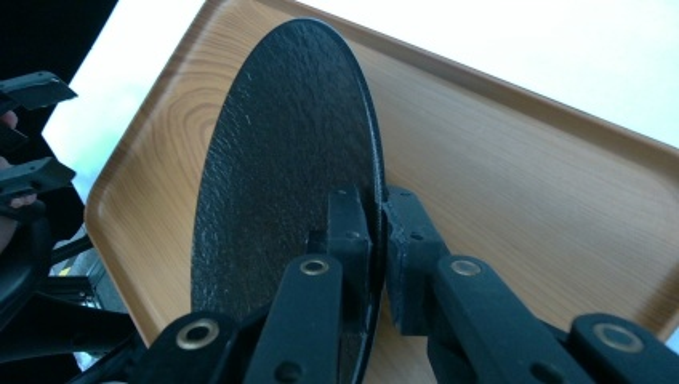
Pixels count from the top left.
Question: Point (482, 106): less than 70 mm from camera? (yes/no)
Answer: no

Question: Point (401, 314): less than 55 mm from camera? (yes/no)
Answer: no

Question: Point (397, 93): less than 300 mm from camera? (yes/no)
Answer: yes

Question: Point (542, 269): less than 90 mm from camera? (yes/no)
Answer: no

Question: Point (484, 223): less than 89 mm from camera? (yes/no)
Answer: no

